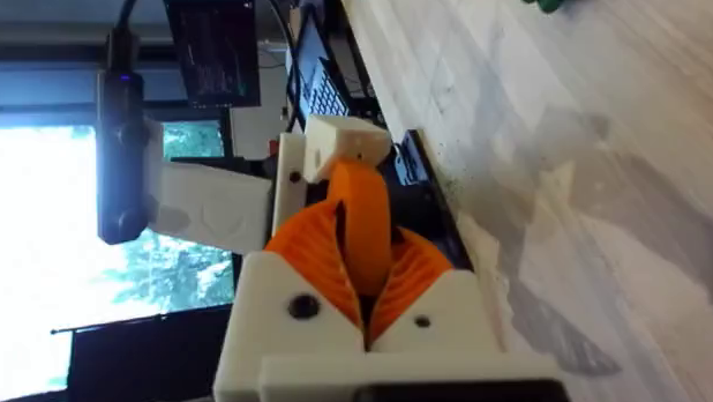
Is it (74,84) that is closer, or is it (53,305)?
(74,84)

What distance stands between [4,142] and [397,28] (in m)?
3.492

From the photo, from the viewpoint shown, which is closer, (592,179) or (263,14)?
(592,179)

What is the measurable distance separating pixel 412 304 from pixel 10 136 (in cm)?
375.2

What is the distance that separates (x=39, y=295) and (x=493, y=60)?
375.6cm

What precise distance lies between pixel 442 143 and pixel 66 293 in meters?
3.611

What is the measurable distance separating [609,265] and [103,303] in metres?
3.710

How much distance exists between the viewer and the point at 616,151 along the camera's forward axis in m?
0.241

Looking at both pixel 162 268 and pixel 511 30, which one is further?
pixel 162 268

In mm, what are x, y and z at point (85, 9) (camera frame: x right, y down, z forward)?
(-1342, -949, 2078)

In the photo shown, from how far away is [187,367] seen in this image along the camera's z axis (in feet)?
4.877

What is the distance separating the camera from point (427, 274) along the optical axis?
0.165 m

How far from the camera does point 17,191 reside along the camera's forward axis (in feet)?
9.769

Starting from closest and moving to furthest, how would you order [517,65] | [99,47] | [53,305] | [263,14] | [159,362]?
[517,65]
[159,362]
[263,14]
[99,47]
[53,305]

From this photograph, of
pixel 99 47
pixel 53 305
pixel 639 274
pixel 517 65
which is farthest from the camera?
pixel 53 305

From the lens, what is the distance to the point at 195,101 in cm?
198.8

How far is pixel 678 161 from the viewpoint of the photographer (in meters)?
0.207

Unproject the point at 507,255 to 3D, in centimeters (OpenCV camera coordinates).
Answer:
(12.7, 4.6, 35.7)

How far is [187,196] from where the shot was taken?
1.003 feet

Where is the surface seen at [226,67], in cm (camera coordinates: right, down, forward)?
(-59.0, -60.7, 191.1)

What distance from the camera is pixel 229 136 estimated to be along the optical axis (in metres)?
2.435

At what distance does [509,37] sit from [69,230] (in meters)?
3.564

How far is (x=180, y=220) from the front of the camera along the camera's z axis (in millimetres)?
309
